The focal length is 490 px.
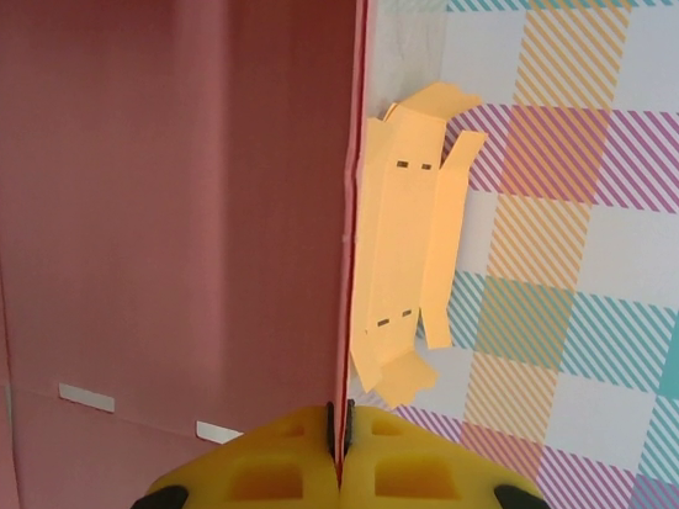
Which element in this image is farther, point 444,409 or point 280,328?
point 444,409

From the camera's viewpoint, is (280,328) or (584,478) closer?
(280,328)

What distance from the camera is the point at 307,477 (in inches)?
2.64

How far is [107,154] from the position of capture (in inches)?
4.75

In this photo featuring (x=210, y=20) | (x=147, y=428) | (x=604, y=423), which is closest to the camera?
(x=210, y=20)

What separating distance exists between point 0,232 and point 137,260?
1.70 inches

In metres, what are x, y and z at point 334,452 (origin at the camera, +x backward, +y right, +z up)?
(-0.072, -0.001, -0.029)

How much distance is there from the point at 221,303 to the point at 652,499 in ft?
1.84

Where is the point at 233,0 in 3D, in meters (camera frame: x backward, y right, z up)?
(-0.107, -0.024, 0.057)

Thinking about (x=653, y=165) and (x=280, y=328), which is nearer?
(x=280, y=328)

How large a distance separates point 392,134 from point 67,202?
295mm

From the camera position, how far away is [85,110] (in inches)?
4.71

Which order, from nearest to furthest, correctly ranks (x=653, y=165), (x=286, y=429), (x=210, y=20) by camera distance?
1. (x=286, y=429)
2. (x=210, y=20)
3. (x=653, y=165)

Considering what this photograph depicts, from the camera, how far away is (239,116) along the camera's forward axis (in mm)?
112

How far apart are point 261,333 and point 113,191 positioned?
0.05 meters

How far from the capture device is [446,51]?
19.51 inches

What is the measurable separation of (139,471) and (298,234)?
0.08 m

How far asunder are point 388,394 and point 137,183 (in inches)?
14.00

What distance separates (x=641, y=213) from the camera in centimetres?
45.1

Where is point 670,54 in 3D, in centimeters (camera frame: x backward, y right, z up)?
(-42.0, 28.7, 17.3)

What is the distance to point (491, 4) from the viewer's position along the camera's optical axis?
0.47 metres

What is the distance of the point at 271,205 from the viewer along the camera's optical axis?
0.11m

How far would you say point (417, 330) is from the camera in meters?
0.51
